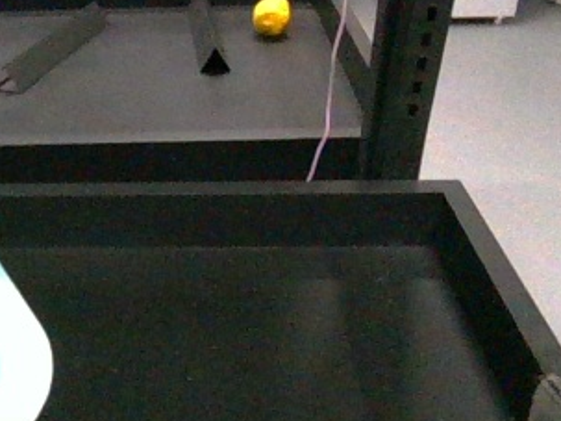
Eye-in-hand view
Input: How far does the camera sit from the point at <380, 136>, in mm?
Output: ~836 mm
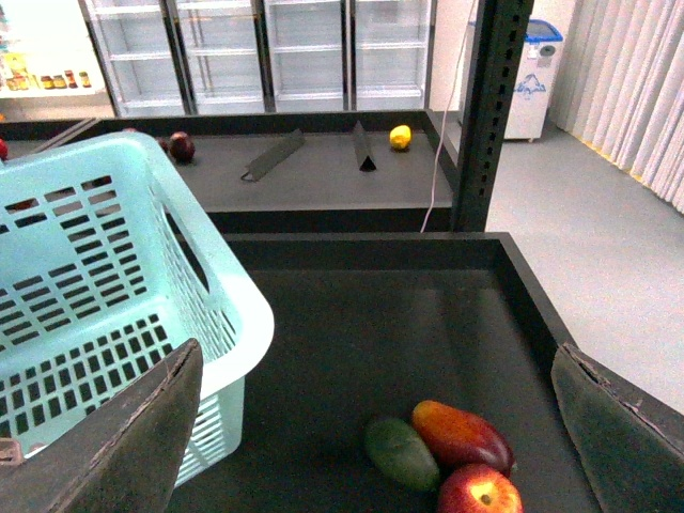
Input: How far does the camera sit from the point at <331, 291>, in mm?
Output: ~778 mm
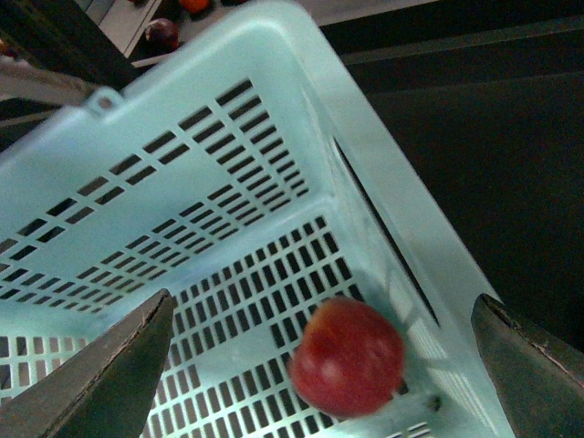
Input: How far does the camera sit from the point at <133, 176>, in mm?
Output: ~246 mm
